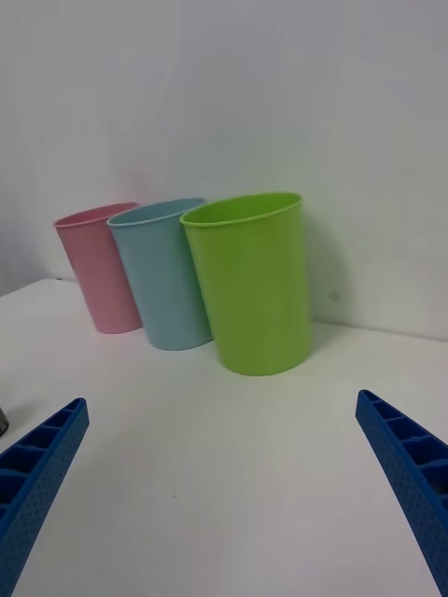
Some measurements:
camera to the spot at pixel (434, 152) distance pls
42.2 centimetres
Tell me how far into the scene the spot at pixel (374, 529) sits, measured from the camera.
30.2 centimetres
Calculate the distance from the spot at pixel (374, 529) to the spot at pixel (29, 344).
68.1 centimetres
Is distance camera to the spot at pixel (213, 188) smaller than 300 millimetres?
nope
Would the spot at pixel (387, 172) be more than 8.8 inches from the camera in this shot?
yep
